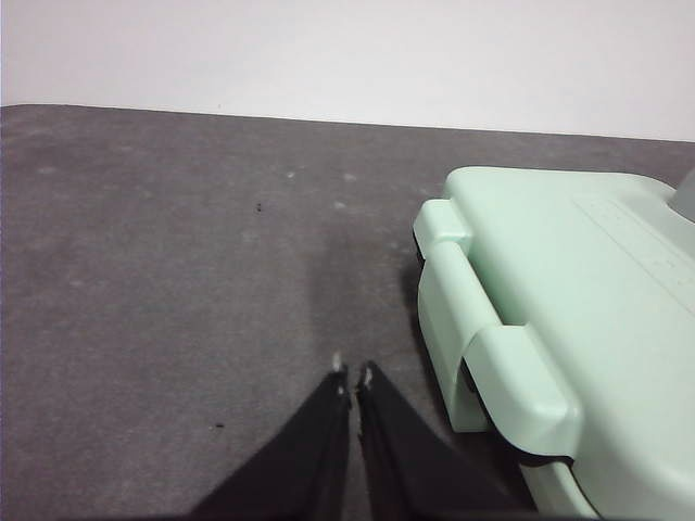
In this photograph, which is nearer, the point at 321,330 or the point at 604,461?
the point at 604,461

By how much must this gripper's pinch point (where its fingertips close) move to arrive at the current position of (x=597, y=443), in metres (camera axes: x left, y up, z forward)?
(-0.080, -0.031, 0.042)

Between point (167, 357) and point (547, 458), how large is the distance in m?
0.207

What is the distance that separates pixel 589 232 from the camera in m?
0.274

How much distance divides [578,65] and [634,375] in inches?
25.21

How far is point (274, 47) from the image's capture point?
25.06 inches

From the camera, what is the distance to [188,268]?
0.360 metres

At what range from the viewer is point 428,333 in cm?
29.1

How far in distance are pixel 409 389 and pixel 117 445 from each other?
0.499ft

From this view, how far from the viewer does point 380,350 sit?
0.308 m

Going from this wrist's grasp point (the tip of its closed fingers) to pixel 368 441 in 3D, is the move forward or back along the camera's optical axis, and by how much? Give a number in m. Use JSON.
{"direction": "back", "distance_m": 0.020}

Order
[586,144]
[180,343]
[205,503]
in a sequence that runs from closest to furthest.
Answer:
[205,503] < [180,343] < [586,144]

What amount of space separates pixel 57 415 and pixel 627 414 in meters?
0.253

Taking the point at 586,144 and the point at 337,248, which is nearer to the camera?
the point at 337,248

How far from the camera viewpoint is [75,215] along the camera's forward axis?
0.409 meters

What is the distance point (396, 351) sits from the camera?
1.012 ft

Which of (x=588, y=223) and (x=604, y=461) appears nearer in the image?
(x=604, y=461)

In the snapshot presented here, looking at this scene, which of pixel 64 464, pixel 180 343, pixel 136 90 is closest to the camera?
pixel 64 464

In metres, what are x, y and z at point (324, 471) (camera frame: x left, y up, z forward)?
(0.005, -0.036, 0.084)

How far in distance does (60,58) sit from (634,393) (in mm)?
707

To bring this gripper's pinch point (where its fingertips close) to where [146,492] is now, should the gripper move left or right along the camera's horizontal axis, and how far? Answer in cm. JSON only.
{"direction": "left", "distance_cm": 9.3}

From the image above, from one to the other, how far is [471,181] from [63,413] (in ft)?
0.878

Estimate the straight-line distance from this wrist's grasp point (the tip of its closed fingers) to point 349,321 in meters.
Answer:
0.205

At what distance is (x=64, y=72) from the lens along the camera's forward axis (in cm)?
62.3

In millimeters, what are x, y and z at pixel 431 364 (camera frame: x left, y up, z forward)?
(-46, -63, 303)

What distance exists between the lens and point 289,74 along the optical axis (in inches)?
25.87

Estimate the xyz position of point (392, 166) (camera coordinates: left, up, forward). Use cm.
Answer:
(-4.2, 10.9, 57.0)
